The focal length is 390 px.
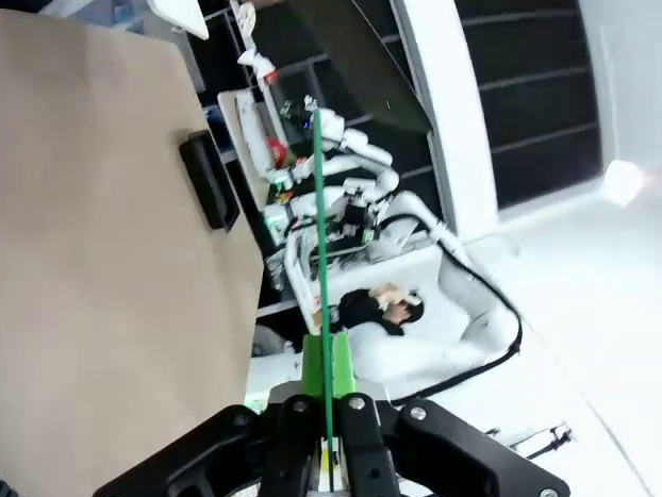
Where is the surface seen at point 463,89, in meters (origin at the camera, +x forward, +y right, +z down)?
(4.333, 1.643, -1.972)

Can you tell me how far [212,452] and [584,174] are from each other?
22.065ft

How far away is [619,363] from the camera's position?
8.709 ft

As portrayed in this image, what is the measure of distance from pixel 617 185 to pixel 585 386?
67.75 inches

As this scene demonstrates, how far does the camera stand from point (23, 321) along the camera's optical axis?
19.9 centimetres

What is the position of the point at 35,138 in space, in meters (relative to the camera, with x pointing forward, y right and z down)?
(0.253, -0.253, -0.095)

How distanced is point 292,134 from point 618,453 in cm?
478.4

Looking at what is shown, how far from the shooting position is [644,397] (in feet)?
7.45

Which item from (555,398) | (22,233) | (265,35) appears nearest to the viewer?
(22,233)

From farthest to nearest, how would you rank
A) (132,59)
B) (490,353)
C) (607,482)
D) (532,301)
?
(532,301) → (607,482) → (490,353) → (132,59)

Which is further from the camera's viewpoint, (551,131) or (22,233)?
(551,131)

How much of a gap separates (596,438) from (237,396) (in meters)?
3.06

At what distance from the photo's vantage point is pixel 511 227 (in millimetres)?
5134

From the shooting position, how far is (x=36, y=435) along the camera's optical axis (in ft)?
0.56

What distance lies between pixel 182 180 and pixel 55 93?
0.31m

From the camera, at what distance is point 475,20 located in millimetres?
4162

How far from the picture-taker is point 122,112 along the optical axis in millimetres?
433

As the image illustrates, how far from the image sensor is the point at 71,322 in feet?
0.82

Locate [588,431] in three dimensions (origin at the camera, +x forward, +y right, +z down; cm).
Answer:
(232.1, 203.1, 143.8)

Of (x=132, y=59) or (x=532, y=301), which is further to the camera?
(x=532, y=301)

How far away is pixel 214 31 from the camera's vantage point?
3887 millimetres

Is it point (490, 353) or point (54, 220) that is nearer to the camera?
point (54, 220)

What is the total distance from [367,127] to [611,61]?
12.521ft
